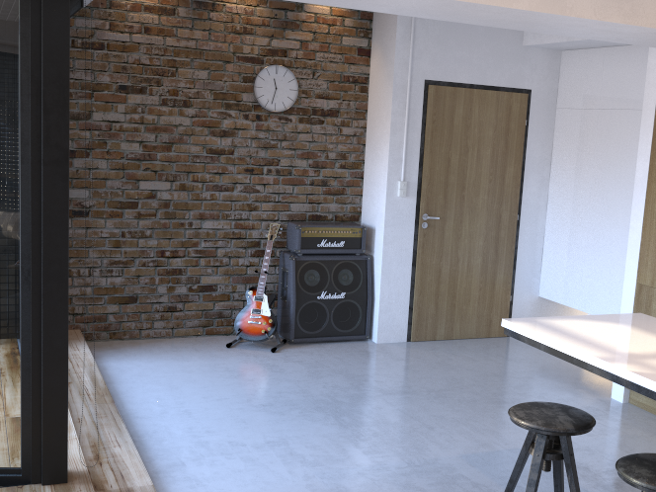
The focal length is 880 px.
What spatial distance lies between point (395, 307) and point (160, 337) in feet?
6.14

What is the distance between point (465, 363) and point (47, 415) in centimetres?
371

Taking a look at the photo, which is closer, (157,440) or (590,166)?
(157,440)

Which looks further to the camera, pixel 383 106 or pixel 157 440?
pixel 383 106

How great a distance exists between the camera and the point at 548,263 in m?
7.47

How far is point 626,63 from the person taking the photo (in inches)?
258

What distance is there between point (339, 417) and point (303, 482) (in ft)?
3.29

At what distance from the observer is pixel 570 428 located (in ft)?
11.0

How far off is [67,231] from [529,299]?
4926 millimetres

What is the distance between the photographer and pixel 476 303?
7372mm

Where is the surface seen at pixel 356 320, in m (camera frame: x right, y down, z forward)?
(0.23, 0.61, 7.11)

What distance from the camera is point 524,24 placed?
4.03m

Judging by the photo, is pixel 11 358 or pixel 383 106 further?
pixel 383 106

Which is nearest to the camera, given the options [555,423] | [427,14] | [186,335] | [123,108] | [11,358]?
[555,423]

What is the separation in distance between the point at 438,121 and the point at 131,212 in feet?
8.13

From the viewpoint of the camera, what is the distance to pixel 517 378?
6.25 meters

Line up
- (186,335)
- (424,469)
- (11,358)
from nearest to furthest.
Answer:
1. (11,358)
2. (424,469)
3. (186,335)

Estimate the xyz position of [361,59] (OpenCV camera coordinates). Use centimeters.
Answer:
(27, -152, 718)

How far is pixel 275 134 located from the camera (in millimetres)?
7015

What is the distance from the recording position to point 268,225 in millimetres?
7107

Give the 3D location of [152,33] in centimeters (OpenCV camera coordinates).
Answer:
(-127, -155, 657)

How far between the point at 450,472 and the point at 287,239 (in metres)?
3.05

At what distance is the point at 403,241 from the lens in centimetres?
705
